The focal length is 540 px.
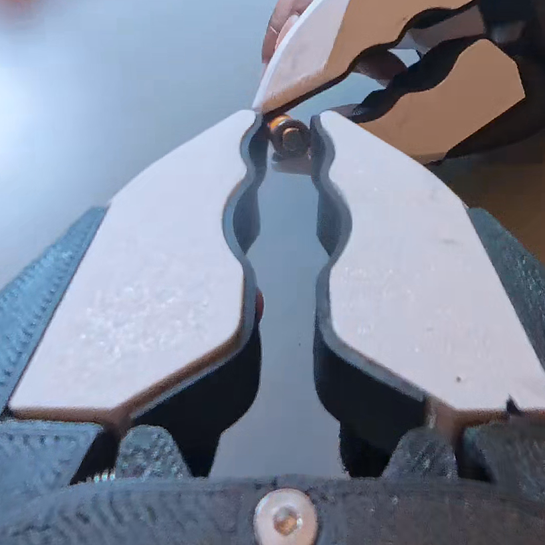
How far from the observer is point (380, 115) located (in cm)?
14.9

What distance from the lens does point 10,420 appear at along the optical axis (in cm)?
6.9

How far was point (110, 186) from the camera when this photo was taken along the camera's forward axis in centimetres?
22.7

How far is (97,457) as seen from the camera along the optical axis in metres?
0.067

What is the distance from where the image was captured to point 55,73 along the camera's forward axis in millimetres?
251

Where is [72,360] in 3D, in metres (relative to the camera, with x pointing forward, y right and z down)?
(0.073, -0.025, 0.010)

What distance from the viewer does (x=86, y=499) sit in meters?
0.058

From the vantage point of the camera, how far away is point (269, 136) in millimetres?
138

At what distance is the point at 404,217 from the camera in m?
0.093

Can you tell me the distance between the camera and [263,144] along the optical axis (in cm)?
12.0
